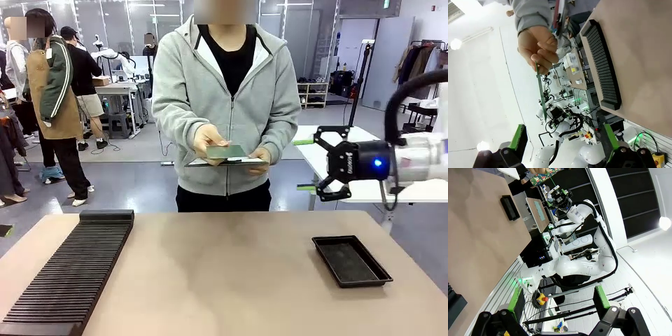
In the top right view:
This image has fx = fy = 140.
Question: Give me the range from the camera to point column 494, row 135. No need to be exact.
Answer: That's 477 cm.

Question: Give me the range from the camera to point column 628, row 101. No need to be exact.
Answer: That's 57 cm.

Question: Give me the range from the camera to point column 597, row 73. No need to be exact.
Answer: That's 81 cm.

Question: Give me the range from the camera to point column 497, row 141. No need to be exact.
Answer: That's 479 cm.

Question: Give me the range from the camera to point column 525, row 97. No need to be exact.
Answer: That's 506 cm.

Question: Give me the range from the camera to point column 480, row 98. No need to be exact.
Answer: That's 471 cm.

